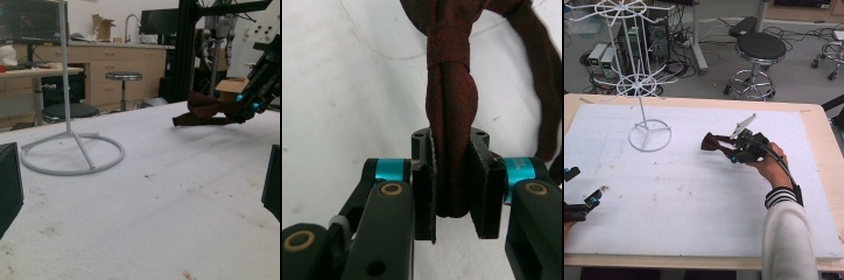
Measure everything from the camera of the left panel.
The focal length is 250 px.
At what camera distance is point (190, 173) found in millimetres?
304

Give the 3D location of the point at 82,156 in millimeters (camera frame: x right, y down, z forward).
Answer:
(-77, 22, 332)

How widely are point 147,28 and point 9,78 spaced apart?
266.6 cm

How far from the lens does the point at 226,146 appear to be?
0.397m

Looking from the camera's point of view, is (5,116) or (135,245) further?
(5,116)

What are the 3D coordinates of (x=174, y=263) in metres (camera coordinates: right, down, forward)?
(0.023, 0.084, 0.174)

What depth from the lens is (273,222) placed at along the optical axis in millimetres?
226

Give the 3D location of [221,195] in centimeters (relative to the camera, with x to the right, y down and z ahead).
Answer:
(8.0, 5.6, 26.2)

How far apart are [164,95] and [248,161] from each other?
3.171 metres

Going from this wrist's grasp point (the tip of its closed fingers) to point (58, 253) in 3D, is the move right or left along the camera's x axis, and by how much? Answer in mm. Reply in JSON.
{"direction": "left", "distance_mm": 56}

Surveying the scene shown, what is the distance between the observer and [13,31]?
1654 millimetres

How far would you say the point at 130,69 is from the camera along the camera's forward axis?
3237 mm

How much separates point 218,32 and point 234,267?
12.109 ft

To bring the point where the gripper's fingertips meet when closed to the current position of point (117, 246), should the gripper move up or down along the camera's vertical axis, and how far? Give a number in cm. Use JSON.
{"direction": "down", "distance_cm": 7.1}

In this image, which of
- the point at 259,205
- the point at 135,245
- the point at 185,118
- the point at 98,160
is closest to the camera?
the point at 135,245

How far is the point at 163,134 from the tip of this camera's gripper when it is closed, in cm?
32.3

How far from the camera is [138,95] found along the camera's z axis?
3.461 metres

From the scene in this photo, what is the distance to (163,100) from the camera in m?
2.540

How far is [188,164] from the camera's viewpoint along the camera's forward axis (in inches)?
12.80

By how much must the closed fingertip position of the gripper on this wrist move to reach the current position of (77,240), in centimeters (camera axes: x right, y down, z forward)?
(-4.6, 6.8, 7.3)

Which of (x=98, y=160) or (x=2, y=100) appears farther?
(x=2, y=100)

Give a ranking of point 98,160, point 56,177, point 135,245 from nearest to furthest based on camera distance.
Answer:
point 135,245
point 56,177
point 98,160

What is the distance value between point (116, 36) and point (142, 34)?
41.7cm

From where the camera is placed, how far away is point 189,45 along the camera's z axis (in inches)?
60.60

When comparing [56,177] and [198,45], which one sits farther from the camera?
[198,45]

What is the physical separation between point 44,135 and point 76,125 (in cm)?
7.6

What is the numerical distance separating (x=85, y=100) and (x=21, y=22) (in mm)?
1332
